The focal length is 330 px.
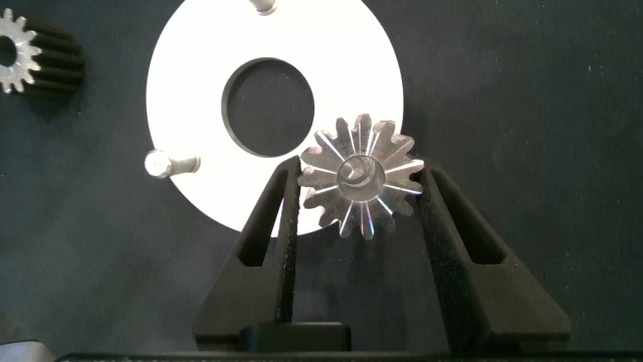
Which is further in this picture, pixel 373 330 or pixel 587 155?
pixel 373 330

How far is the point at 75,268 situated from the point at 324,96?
0.653 feet

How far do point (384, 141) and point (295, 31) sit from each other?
8.7 cm

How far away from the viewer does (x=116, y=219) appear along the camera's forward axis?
0.203 meters

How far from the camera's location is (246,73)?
17.4 centimetres

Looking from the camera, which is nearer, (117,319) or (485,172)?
(485,172)

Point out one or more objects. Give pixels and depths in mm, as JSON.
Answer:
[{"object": "disc", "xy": [186, 96], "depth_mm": 174}]

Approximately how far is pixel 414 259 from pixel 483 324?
11.3cm

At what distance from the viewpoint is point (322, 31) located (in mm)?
158

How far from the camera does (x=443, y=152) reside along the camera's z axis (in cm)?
16.5

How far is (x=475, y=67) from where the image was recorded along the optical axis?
6.19 inches

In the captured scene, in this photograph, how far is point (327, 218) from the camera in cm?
11.2

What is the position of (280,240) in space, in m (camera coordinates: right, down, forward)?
(-0.012, 0.015, 0.085)

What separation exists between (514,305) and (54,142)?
0.254 metres

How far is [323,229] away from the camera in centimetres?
18.2

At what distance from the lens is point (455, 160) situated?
6.50 inches

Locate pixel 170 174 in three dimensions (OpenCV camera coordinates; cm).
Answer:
(-7.6, -0.3, 15.9)

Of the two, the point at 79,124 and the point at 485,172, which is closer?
the point at 485,172
